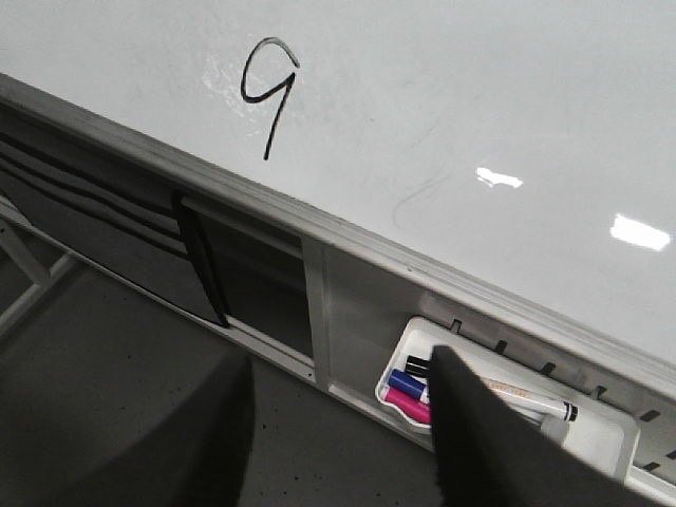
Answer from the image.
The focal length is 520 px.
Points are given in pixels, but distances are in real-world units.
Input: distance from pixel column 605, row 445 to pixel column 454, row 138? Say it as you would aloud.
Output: Twenty-nine centimetres
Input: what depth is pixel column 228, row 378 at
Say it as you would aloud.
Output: Eleven centimetres
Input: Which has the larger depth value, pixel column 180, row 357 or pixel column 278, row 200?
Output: Pixel column 180, row 357
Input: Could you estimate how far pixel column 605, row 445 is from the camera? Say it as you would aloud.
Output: Forty-two centimetres
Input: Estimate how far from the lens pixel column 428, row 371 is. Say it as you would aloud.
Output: Twelve centimetres
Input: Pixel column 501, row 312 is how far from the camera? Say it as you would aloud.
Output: Thirty-two centimetres
